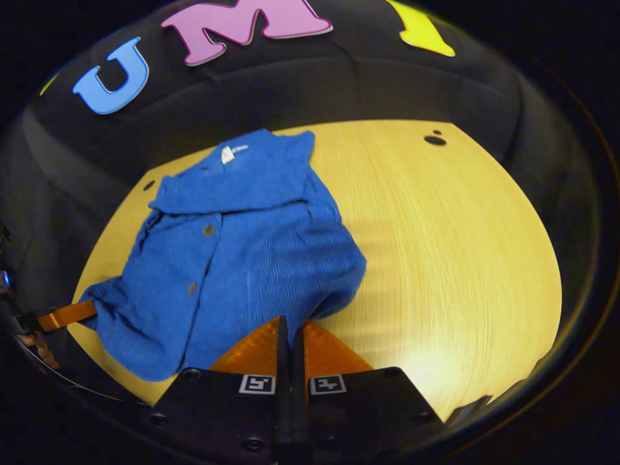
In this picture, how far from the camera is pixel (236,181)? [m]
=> About 0.40 m.
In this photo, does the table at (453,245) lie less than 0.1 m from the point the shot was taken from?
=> No.
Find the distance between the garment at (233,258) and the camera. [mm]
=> Depth: 279 mm.
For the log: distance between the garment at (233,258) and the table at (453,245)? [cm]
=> It comes to 31 cm.
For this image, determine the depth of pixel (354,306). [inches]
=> Estimated at 9 in.
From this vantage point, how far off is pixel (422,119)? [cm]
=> Pixel (422,119) sits about 47 cm away.
